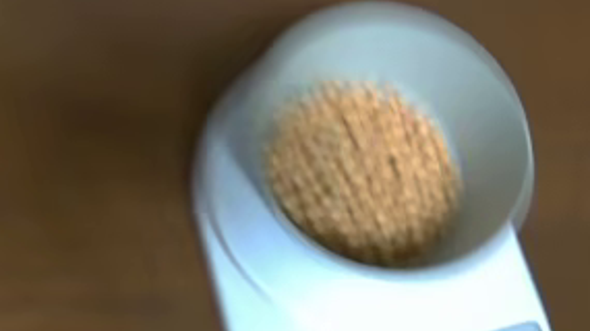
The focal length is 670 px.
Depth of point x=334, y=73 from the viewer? 32.9 cm
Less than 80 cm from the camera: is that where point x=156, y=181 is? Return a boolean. true
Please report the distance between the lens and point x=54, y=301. 31.4 cm
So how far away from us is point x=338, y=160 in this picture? 31.0 cm
